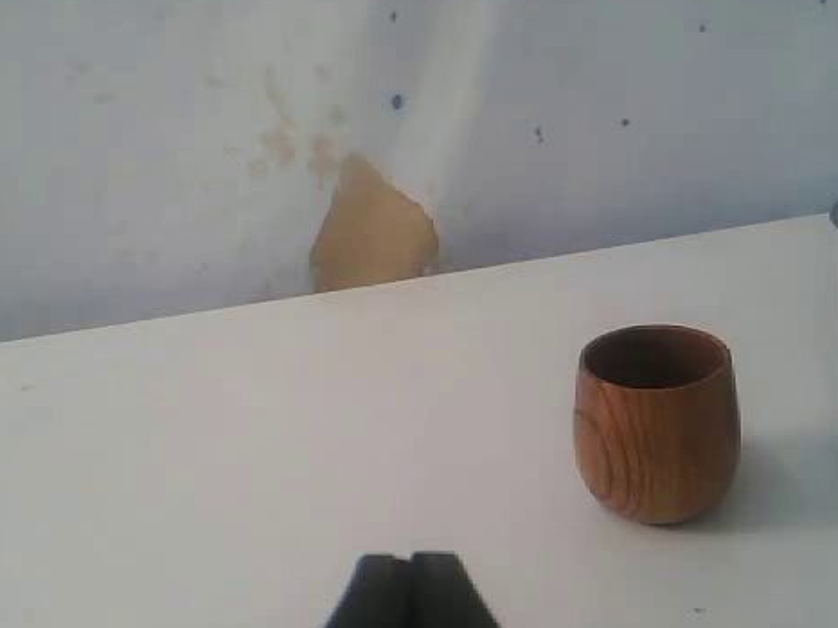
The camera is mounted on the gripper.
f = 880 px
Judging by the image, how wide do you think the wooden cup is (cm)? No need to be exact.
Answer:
7 centimeters
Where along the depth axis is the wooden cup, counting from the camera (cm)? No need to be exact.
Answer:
38 centimeters
